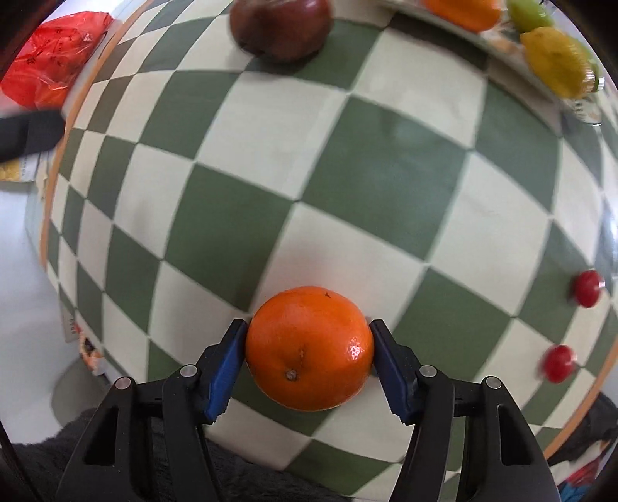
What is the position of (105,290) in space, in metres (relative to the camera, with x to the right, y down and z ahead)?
(-0.209, 0.030, 0.180)

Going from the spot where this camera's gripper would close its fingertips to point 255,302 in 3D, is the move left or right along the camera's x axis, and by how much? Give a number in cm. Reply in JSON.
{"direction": "left", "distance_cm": 3.3}

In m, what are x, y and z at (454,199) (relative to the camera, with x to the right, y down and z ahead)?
(0.084, -0.036, 0.113)

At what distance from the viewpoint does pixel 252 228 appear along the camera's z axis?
13.8 cm

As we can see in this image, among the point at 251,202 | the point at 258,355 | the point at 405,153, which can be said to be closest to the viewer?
the point at 258,355

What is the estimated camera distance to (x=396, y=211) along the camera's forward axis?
0.12 m

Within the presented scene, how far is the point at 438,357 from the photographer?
0.410 ft

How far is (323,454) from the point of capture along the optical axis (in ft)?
0.50

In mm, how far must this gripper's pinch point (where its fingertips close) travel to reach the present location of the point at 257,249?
55

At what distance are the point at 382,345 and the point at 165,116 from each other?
0.22m

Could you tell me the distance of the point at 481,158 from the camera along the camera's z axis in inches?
4.16

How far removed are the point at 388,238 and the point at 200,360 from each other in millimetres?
109

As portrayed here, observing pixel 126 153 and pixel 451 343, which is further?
pixel 126 153

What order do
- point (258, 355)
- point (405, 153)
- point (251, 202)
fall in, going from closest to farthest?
1. point (258, 355)
2. point (405, 153)
3. point (251, 202)

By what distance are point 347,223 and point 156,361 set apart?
200mm

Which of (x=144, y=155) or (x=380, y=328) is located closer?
(x=380, y=328)

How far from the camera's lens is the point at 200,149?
0.458 ft

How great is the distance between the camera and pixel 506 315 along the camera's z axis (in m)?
0.11

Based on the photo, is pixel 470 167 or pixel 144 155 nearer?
pixel 470 167

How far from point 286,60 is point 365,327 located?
6.67 inches

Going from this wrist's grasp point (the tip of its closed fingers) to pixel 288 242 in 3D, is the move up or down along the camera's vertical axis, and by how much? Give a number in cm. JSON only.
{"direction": "up", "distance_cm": 4.8}

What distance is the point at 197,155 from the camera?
0.462 ft

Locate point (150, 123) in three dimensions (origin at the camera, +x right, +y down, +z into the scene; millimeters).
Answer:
(-136, -121, 147)

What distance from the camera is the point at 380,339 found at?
9.6 centimetres

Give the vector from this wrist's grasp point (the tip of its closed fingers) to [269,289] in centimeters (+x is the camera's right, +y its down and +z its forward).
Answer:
(-2.4, -2.1, 1.2)

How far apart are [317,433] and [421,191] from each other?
0.600 ft

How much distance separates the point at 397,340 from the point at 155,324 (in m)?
0.19
